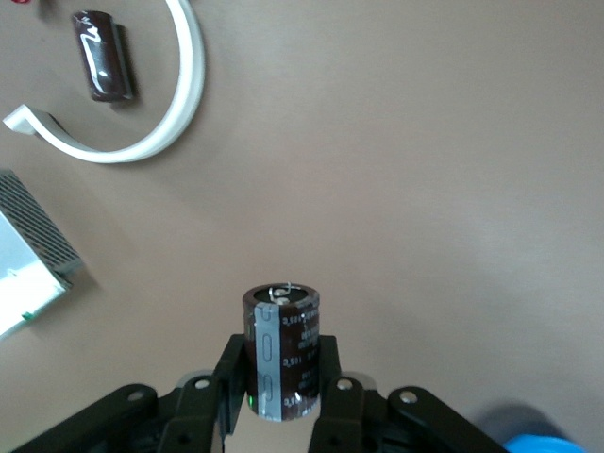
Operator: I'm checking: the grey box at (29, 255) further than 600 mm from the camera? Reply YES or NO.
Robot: NO
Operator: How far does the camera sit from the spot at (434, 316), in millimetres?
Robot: 319 mm
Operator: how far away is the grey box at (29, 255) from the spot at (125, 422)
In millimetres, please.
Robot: 280 mm
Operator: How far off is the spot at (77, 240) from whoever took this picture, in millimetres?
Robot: 343 mm
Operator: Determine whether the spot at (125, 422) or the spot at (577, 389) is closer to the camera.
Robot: the spot at (125, 422)
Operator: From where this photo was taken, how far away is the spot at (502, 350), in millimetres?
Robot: 318 mm
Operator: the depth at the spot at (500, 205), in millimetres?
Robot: 292 mm
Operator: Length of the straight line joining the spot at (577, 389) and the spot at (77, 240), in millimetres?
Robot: 472 mm
